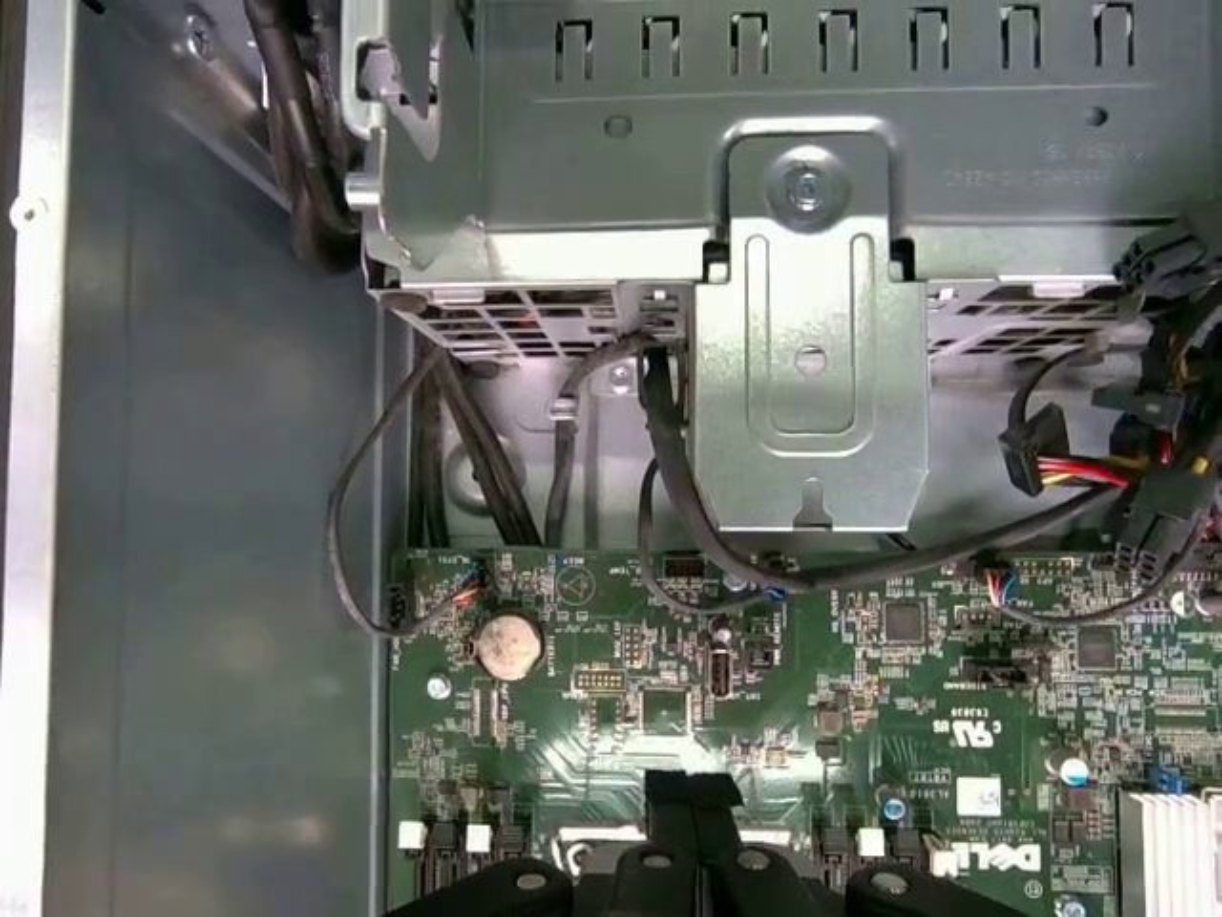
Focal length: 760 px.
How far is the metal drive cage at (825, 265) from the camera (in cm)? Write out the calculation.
Physical span ≈ 16.0 cm
Edge pixels: (367, 265), (1112, 265)
Apparent span = 1112 - 367 = 745 px
Distance = focal length · physical span / apparent span = 760 · 16.0 / 745 = 16.3 cm
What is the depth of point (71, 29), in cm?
10.9
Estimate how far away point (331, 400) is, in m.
0.205
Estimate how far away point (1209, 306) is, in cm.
15.2
